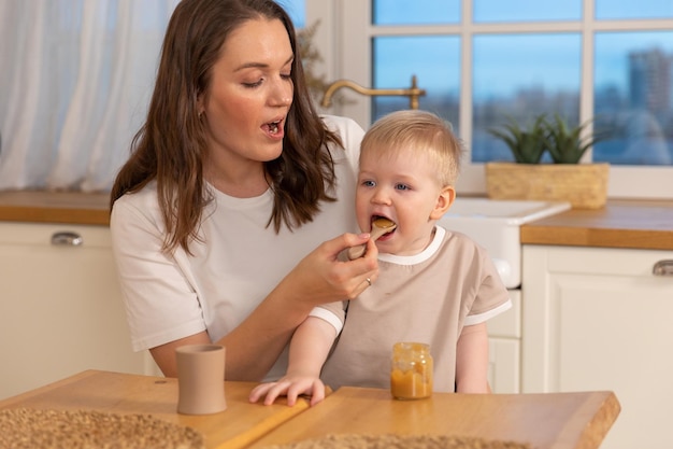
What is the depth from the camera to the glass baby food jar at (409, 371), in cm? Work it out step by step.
Opposite edges: (411, 342), (411, 399)
Physical span parallel to the image plane ≈ 7.4 cm
Apparent span = 399 - 342 = 57 px
Focal length ≈ 1030 px
Distance = focal length × physical span / apparent span = 1030 × 7.4 / 57 = 133.7 cm
